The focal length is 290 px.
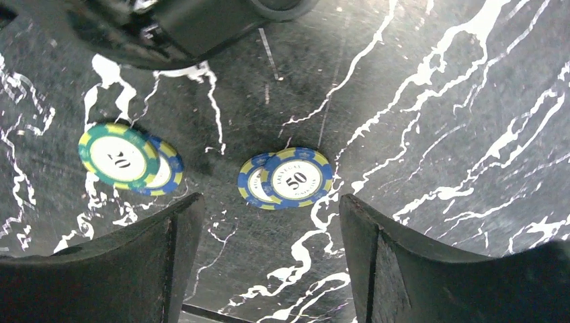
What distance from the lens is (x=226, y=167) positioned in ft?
0.53

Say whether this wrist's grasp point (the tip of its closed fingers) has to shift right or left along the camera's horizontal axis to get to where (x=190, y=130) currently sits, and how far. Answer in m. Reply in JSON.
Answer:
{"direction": "left", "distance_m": 0.041}

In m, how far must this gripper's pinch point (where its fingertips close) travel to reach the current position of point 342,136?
0.05

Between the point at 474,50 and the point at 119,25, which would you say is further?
the point at 474,50

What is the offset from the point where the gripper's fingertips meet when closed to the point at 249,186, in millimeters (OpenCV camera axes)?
(-13, -5, 16)

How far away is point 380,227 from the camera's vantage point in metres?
0.10

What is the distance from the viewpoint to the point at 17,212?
0.18 metres

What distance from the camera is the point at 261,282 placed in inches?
9.01

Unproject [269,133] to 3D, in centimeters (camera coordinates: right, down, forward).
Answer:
(-0.8, -1.6, 15.1)

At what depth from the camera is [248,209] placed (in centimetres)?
18.2

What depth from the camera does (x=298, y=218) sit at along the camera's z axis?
0.614 ft

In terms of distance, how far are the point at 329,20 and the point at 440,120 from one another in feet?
0.25

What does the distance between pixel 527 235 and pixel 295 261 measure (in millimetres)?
163

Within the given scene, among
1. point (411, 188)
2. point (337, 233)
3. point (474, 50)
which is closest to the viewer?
point (474, 50)

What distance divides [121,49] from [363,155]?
12.1cm

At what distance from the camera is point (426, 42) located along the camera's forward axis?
125 mm

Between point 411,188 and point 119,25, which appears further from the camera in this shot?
point 411,188

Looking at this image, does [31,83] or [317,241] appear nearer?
[31,83]

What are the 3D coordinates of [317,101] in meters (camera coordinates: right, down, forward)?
(0.015, -0.030, 0.141)

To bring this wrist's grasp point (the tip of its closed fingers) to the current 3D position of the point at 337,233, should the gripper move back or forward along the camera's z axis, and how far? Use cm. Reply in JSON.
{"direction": "forward", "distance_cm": 4.7}

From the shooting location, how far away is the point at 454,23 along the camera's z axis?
121mm

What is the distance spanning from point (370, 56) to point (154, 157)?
11.6cm

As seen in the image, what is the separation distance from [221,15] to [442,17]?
0.296 feet

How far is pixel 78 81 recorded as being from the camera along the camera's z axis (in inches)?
5.22

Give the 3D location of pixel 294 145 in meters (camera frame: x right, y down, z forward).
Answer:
(0.005, -0.010, 0.155)

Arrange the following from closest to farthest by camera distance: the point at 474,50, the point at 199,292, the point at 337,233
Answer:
the point at 474,50 → the point at 337,233 → the point at 199,292

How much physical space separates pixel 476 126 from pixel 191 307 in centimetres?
25.2
